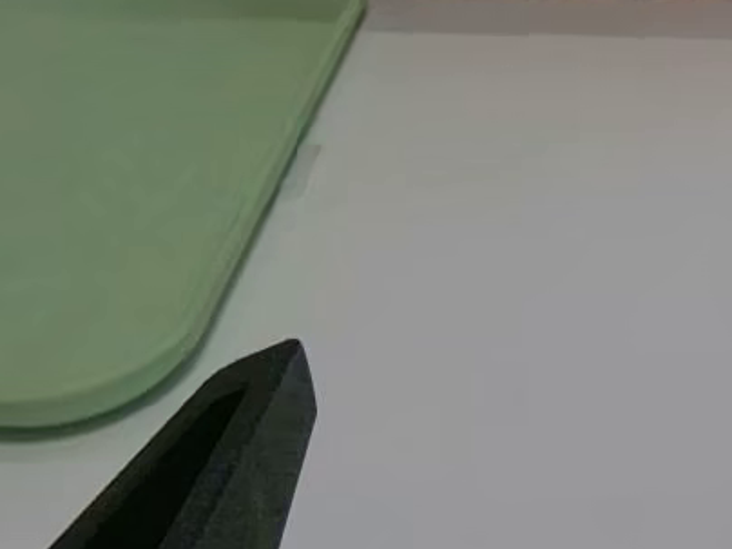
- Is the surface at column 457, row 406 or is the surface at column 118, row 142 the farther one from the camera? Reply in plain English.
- The surface at column 118, row 142.
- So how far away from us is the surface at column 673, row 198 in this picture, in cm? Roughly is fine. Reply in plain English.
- About 34 cm from the camera.
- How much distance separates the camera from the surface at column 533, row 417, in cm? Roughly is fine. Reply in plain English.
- Approximately 27 cm.
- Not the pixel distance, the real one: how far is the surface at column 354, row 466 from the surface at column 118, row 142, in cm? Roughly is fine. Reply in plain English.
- Roughly 17 cm in a straight line.
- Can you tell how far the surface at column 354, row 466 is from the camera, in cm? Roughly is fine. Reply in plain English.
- It's 26 cm away.
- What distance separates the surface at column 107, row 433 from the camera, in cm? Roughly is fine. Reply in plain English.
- 28 cm.
